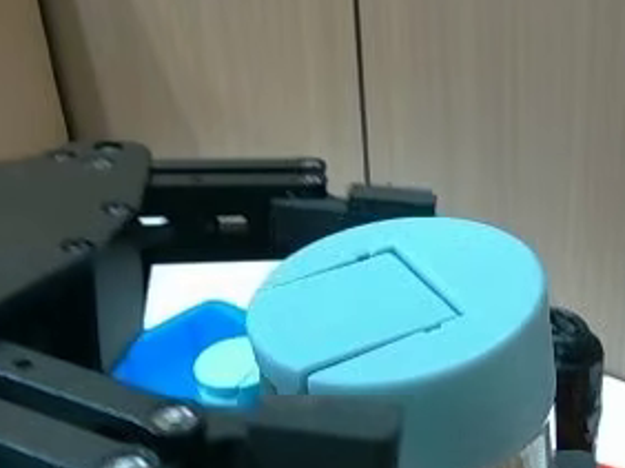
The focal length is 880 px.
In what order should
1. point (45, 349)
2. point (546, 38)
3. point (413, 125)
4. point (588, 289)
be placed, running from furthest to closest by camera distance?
point (413, 125) → point (588, 289) → point (546, 38) → point (45, 349)

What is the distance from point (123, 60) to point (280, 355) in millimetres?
769

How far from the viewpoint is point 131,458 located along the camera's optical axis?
10.3 centimetres

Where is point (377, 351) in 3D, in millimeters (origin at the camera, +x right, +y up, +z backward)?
(9, -16, -118)

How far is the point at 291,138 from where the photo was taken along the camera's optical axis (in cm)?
72.8

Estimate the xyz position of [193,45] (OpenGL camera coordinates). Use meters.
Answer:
(-0.101, 0.163, -0.769)

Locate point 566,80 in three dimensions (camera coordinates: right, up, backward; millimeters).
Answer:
(158, 96, -530)

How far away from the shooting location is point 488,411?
11.8 cm

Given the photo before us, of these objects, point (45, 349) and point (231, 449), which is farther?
point (45, 349)

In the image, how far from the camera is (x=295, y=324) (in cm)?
12.7

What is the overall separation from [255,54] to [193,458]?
0.63 metres

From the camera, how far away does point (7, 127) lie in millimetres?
900

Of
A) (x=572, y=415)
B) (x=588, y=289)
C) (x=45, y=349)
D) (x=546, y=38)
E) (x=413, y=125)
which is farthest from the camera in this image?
(x=413, y=125)

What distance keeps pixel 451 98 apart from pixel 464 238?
0.47 m

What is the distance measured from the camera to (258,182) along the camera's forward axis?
18.5 centimetres

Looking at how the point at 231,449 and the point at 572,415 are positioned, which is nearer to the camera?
the point at 231,449

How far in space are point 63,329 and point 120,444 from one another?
39mm

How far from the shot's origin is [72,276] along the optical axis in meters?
0.14

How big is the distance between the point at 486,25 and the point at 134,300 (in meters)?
0.44

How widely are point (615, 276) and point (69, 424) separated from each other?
50.4cm

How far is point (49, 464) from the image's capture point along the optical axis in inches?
4.02

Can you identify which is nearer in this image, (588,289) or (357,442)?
(357,442)

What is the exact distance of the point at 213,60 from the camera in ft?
2.49
